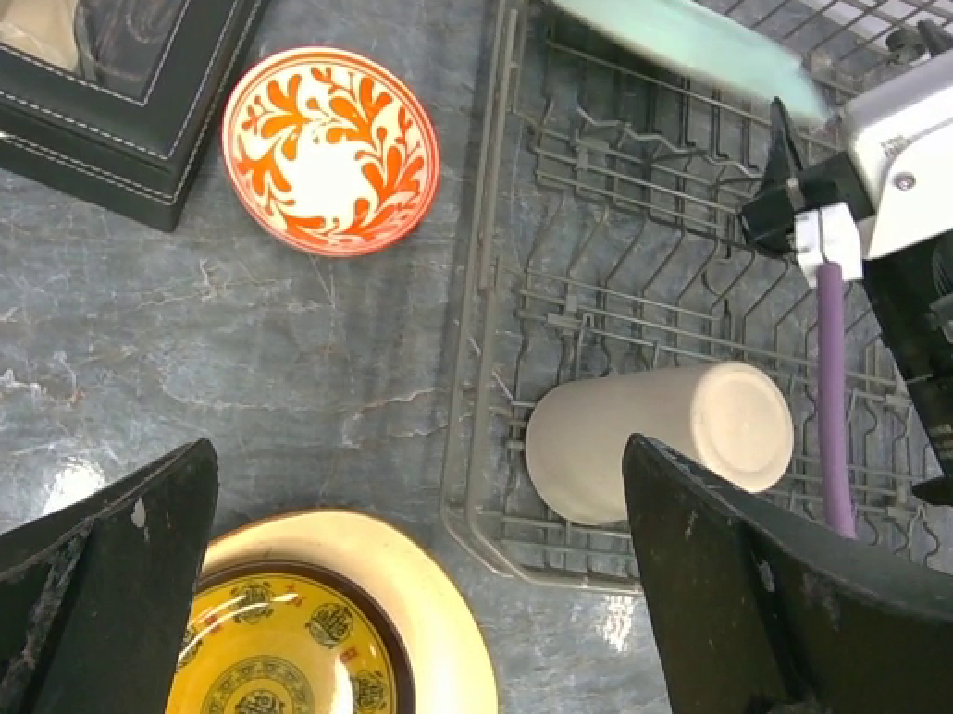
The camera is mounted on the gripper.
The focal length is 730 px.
- Could you tell me how far to the left or right the yellow plate at x=291, y=696 is from the fingers?
(A) 6.7 cm left
(B) 6.7 cm right
- (A)
- how far is the beige cup at x=718, y=413 away from the gripper tips
(A) 11.2 cm
(B) 43.0 cm
(C) 21.9 cm
(D) 5.7 cm
- (C)
- Please estimate the fingertips' distance from the pale green plate at x=648, y=19.
(A) 38.8 cm
(B) 22.7 cm
(C) 66.4 cm
(D) 13.2 cm
- (A)
- At what distance from the camera does the yellow plate at x=291, y=696 appear?
(A) 36.4 cm
(B) 19.0 cm
- (A)
